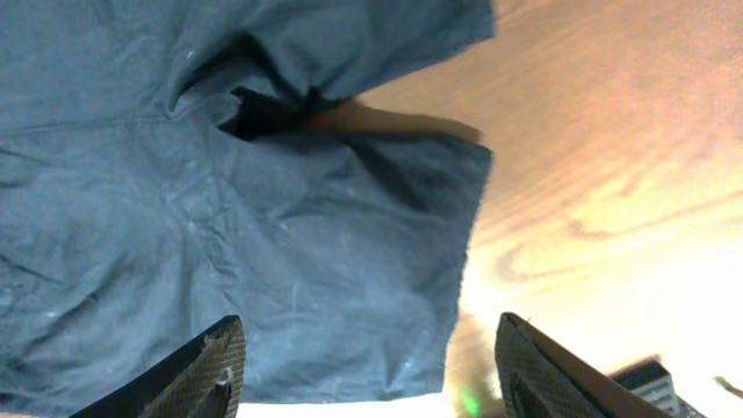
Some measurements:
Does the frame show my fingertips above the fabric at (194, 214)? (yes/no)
No.
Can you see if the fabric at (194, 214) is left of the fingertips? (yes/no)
Yes.
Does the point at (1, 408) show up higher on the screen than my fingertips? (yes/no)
No.
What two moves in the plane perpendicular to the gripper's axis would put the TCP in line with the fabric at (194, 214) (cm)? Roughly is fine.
Left by 14 cm, then down by 6 cm.
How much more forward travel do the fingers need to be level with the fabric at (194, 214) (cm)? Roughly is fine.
19 cm.
